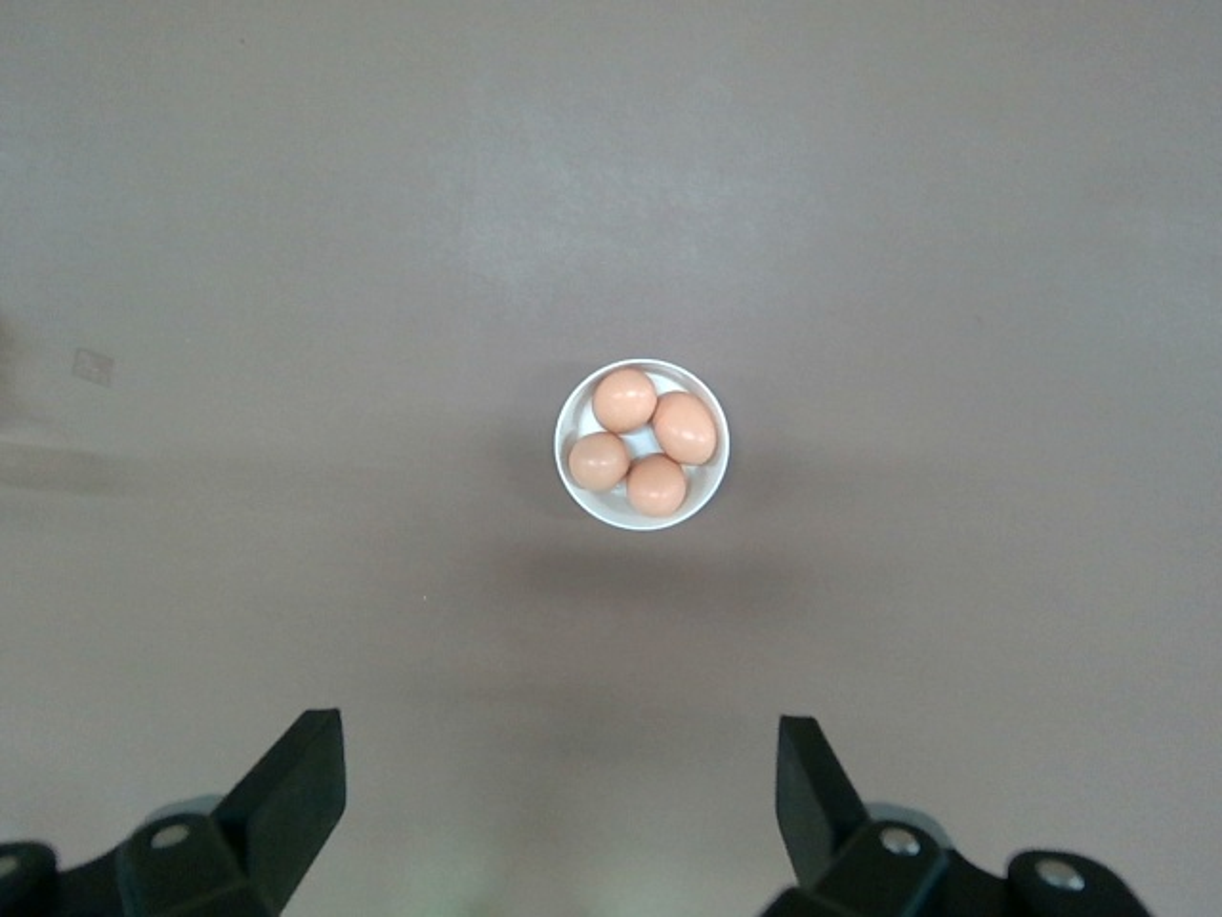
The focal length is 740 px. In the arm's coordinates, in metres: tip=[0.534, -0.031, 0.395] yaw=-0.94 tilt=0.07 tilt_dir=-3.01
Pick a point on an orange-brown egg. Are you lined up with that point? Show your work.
Orange-brown egg: pixel (684, 428)
Spot straight below the gripper: (611, 460)
Error right in the image ≈ 0.050 m
Error up in the image ≈ 0.021 m
Image right, in the arm's axes = (cos(yaw), sin(yaw)) = (cos(-0.94), sin(-0.94)) = (0.590, -0.808)
Image up, in the arm's axes = (-sin(yaw), cos(yaw)) = (0.808, 0.590)
Move = error right * image right + error up * image up = 0.050 * (0.590, -0.808) + 0.021 * (0.808, 0.590) = (0.046, -0.028) m
Goal = tip + move = (0.534, -0.031) + (0.046, -0.028) = (0.580, -0.059) m
Length of the move = sqrt(0.046^2 + (-0.028)^2) = 0.054 m
Lined up (within 0.02 m)? 0.054 >= 0.02, so no
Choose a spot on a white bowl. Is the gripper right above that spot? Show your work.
White bowl: pixel (579, 421)
Spot straight below the gripper: (611, 460)
Error right in the image ≈ -0.023 m
Error up in the image ≈ 0.024 m
Image right, in the arm's axes = (cos(yaw), sin(yaw)) = (cos(-0.94), sin(-0.94)) = (0.590, -0.808)
Image up, in the arm's axes = (-sin(yaw), cos(yaw)) = (0.808, 0.590)
Move = error right * image right + error up * image up = -0.023 * (0.590, -0.808) + 0.024 * (0.808, 0.590) = (0.006, 0.033) m
Goal = tip + move = (0.534, -0.031) + (0.006, 0.033) = (0.540, 0.002) m
Length of the move = sqrt(0.006^2 + 0.033^2) = 0.034 m
Lined up (within 0.02 m)? 0.034 >= 0.02, so no
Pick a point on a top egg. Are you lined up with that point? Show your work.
Top egg: pixel (625, 396)
Spot straight below the gripper: (611, 460)
Error right in the image ≈ 0.011 m
Error up in the image ≈ 0.044 m
Image right, in the arm's axes = (cos(yaw), sin(yaw)) = (cos(-0.94), sin(-0.94)) = (0.590, -0.808)
Image up, in the arm's axes = (-sin(yaw), cos(yaw)) = (0.808, 0.590)
Move = error right * image right + error up * image up = 0.011 * (0.590, -0.808) + 0.044 * (0.808, 0.590) = (0.042, 0.017) m
Goal = tip + move = (0.534, -0.031) + (0.042, 0.017) = (0.576, -0.014) m
Length of the move = sqrt(0.042^2 + 0.017^2) = 0.045 m
Lined up (within 0.02 m)? 0.045 >= 0.02, so no
